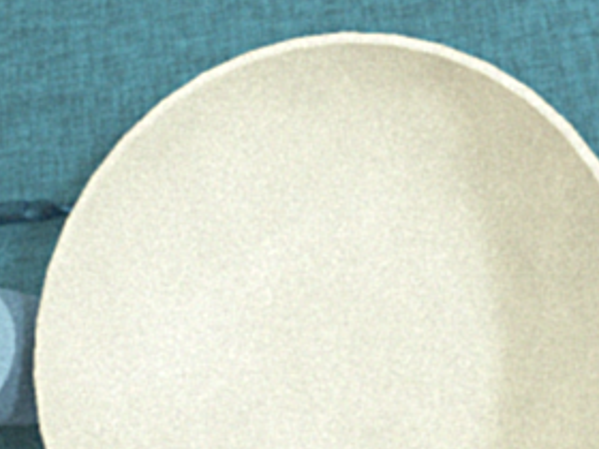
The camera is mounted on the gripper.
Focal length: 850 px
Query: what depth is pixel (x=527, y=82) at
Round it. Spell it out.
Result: twelve inches
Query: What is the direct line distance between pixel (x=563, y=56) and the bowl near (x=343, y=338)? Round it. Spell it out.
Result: five inches
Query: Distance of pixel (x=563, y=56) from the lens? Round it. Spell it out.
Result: twelve inches
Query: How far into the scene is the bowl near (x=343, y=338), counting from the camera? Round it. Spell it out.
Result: twelve inches
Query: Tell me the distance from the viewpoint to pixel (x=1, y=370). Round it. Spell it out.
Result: eleven inches
